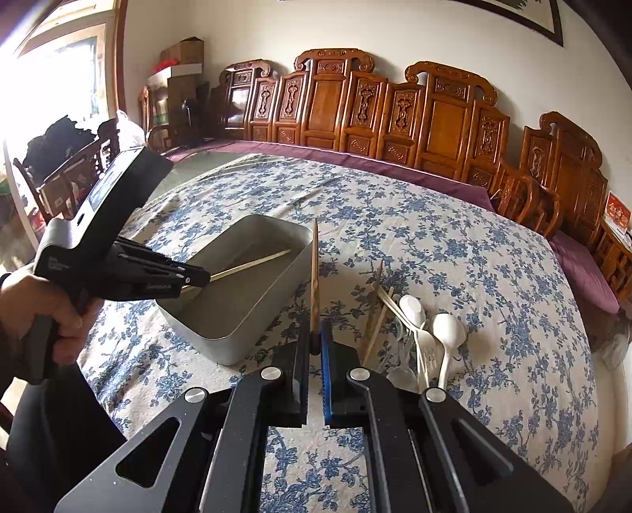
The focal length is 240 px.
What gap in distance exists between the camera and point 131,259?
144 millimetres

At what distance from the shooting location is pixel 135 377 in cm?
20.4

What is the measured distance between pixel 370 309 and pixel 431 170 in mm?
1142

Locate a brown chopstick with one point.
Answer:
(315, 276)

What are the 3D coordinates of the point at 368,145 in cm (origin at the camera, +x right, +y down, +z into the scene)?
(30.4, -68.3, 122.6)

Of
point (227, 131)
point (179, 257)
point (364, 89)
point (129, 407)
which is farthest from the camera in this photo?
point (227, 131)

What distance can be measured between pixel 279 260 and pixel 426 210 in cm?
37.8

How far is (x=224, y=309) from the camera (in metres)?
0.293

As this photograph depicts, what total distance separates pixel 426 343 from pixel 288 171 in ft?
1.998

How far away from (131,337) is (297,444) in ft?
0.804

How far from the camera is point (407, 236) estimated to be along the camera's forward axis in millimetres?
435

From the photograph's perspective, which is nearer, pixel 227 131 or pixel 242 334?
pixel 242 334

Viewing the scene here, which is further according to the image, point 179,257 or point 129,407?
point 179,257

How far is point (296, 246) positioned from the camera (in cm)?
37.2

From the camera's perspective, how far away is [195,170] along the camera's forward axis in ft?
2.369

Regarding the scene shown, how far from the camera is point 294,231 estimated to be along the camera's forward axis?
14.19 inches

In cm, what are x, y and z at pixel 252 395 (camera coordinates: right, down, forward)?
(-2.0, 4.2, 6.9)

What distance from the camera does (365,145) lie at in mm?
1232
